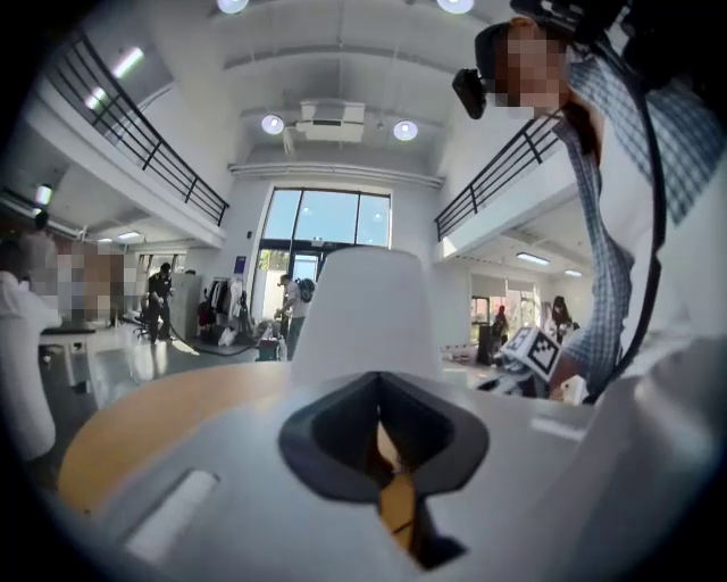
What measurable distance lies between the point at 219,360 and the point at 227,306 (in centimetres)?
140.8

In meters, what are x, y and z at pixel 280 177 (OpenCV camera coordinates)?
(-2.425, -2.956, 3.773)

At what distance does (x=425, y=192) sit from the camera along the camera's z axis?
417.2cm

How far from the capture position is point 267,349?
2.438 meters

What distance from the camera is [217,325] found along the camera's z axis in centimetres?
285.9

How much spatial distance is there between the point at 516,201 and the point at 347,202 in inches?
144.54

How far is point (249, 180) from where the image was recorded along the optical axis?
3627mm

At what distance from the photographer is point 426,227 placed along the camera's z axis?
406.4cm

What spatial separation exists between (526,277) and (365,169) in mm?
5470

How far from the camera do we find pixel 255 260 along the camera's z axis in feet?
12.045

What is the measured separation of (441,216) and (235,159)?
5505 millimetres

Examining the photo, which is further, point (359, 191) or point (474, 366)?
point (359, 191)

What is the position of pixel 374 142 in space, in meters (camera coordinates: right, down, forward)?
(0.079, -3.738, 3.589)

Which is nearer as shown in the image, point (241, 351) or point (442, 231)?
point (241, 351)

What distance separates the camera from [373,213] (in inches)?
163.40

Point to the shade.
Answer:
(364,319)

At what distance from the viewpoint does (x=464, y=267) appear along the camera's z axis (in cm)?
404.4
